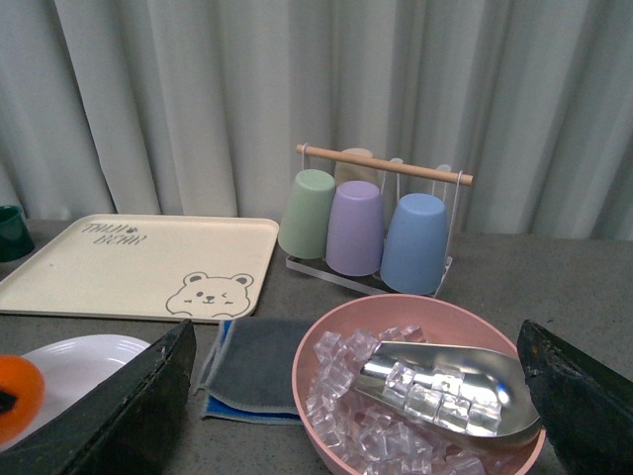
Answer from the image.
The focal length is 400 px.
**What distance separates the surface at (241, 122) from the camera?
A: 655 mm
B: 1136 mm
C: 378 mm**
A

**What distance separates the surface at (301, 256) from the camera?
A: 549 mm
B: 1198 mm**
A

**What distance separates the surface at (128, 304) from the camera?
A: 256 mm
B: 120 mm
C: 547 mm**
C

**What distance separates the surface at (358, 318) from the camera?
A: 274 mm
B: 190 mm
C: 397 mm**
C

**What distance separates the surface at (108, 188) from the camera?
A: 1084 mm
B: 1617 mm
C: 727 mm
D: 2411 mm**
C

